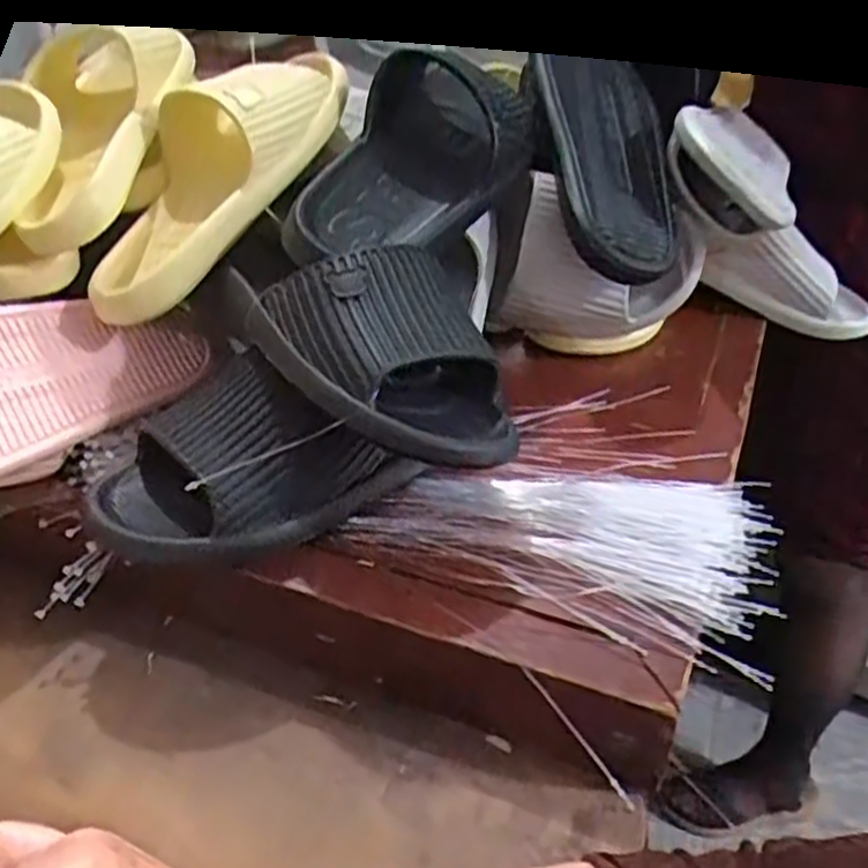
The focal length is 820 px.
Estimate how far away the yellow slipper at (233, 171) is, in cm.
53.2
